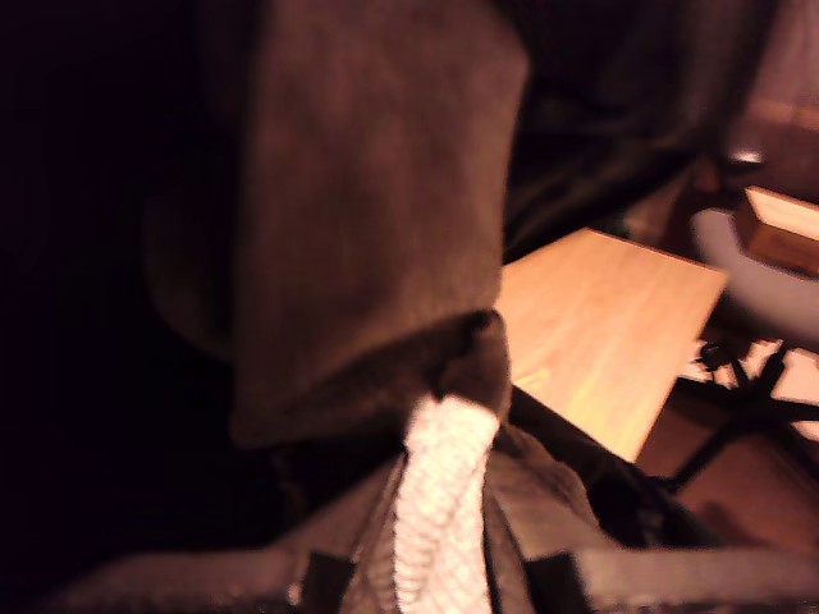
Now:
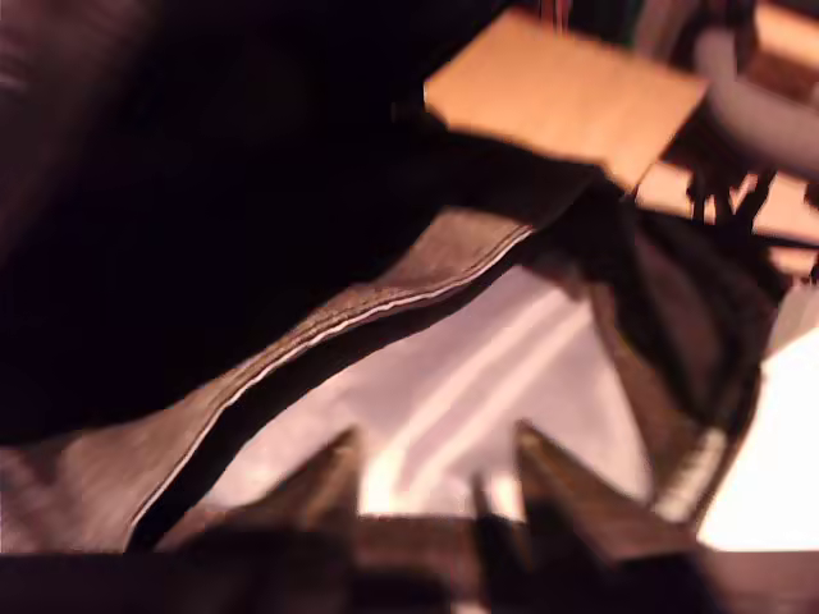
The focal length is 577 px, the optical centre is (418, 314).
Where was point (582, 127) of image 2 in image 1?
[600, 321]
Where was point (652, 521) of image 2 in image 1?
on the gripper
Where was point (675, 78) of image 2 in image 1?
[691, 267]
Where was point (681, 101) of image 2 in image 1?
[704, 292]
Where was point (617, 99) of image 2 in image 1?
[633, 289]
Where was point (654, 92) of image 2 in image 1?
[672, 282]
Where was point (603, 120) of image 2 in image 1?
[621, 314]
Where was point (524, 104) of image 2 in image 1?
[532, 295]
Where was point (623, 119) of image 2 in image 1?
[644, 312]
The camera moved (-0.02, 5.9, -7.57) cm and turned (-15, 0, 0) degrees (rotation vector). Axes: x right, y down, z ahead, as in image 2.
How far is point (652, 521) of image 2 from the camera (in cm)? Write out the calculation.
Same point in image 1: it moves with the camera, so can't triangulate
Depth by eye ≈ 8.7 cm
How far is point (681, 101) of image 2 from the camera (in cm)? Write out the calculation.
Same point in image 1: (704, 292)
Lens distortion: small
With the camera's turn undone = (704, 292) rotated by (15, 0, 0) degrees = (717, 136)
Parallax in x = 717 − 681 = 36 px
Pixels from centre = 717 − 418 = 299 px
Depth = (focal length × move right − pixels from centre × move ahead) ÷ parallax = (577 × (-0.02) − 299 × (-7.57)) ÷ 36 = (-11.54 − (-2263.43)) ÷ 36 = 2251.89 ÷ 36 = 62.6 cm
